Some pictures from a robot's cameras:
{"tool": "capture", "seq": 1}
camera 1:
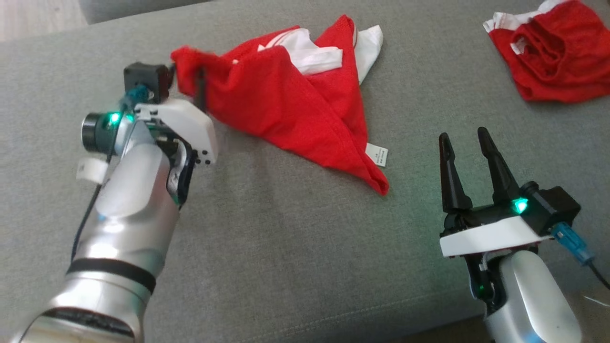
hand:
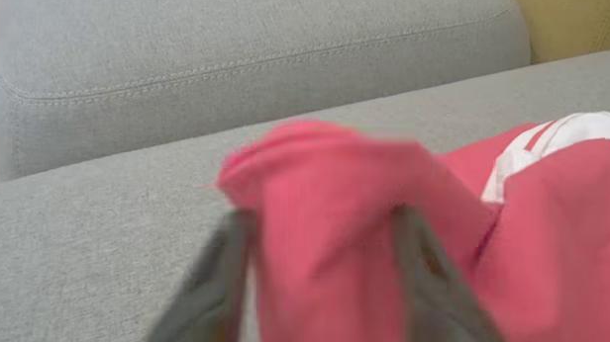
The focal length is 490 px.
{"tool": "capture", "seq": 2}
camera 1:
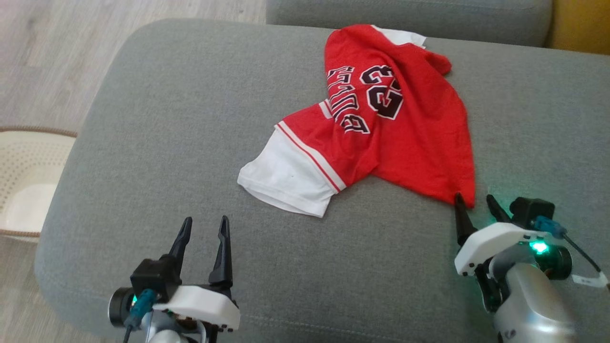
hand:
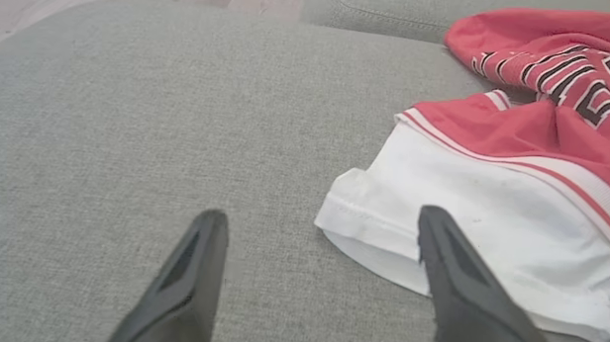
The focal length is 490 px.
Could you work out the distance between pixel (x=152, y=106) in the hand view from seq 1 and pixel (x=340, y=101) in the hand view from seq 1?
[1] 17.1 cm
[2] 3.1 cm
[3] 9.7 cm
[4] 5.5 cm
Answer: 1
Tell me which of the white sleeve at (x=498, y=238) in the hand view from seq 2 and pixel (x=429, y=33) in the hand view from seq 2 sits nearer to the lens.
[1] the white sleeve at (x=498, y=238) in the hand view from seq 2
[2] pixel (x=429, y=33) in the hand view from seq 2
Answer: 1
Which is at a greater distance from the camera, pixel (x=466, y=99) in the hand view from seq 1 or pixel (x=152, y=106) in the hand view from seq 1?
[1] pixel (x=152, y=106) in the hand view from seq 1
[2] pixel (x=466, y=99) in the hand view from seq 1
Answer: 1
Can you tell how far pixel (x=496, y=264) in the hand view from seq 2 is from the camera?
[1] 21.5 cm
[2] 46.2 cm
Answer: 1
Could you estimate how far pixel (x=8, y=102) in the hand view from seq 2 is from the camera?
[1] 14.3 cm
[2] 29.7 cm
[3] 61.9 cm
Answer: 2
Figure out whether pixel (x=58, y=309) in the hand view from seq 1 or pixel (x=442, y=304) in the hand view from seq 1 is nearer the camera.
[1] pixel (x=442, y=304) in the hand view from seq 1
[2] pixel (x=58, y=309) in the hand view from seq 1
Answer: 1
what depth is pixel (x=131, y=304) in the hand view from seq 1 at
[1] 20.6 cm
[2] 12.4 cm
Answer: 1
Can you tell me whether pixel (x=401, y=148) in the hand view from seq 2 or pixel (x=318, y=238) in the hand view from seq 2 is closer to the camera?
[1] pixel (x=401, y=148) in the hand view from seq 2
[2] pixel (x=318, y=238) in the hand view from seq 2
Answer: 2
